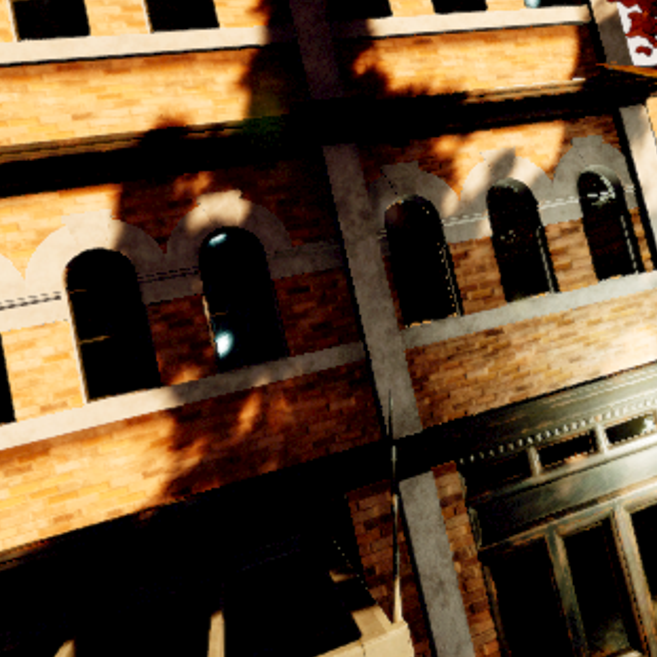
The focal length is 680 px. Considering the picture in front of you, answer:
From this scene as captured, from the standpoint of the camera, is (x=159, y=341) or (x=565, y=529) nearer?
(x=159, y=341)

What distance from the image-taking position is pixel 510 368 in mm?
5925

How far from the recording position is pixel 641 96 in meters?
6.10

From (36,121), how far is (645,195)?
17.3 ft

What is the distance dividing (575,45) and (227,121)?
11.6 feet

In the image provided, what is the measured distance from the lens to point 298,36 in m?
5.74

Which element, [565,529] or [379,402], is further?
[565,529]

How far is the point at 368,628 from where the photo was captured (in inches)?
130

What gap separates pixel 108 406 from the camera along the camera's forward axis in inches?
217

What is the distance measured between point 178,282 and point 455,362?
2.37 m

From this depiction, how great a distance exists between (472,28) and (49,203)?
3919mm

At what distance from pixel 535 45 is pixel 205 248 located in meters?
3.69

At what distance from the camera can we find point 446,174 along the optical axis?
599cm

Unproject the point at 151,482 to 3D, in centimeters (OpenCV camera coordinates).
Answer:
(-126, 113, 559)

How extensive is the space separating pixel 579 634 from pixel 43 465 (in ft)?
15.2

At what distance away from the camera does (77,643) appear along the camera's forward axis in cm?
468

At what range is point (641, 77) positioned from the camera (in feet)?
19.6

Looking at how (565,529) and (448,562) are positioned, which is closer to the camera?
(448,562)

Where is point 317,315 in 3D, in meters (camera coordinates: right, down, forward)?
(-0.05, -0.12, 5.85)

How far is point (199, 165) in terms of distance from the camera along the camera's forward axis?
19.1ft

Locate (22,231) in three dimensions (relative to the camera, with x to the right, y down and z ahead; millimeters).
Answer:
(-2228, -767, 5614)
